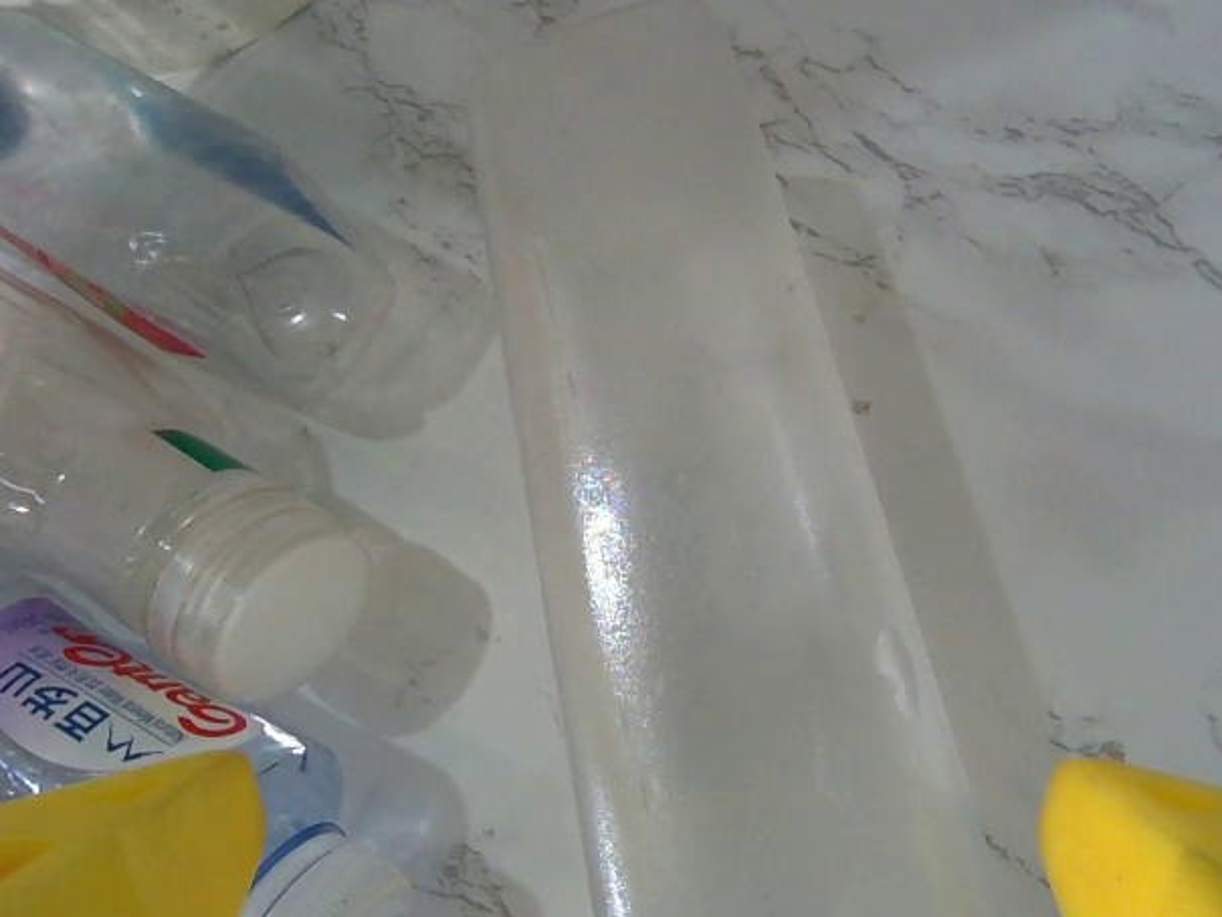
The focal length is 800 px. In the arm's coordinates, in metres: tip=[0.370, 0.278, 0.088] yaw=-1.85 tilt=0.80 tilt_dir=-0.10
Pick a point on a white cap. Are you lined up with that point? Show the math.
White cap: at (263, 580)
Spot straight below the gripper: (717, 791)
Gap right in the image ≈ -0.078 m
Gap up in the image ≈ 0.035 m
Image right, in the arm's axes = (cos(yaw), sin(yaw)) = (cos(-1.85), sin(-1.85)) = (-0.276, -0.961)
Image up, in the arm's axes = (-sin(yaw), cos(yaw)) = (0.961, -0.276)
Move = gap right × image right + gap up × image up = -0.078 × (-0.276, -0.961) + 0.035 × (0.961, -0.276) = (0.055, 0.065) m
Goal = tip + move = (0.370, 0.278) + (0.055, 0.065) = (0.425, 0.343) m
Length of the move = √(0.055² + 0.065²) = 0.085 m
Lined up (within 0.02 m)? 0.085 ≥ 0.02, so no
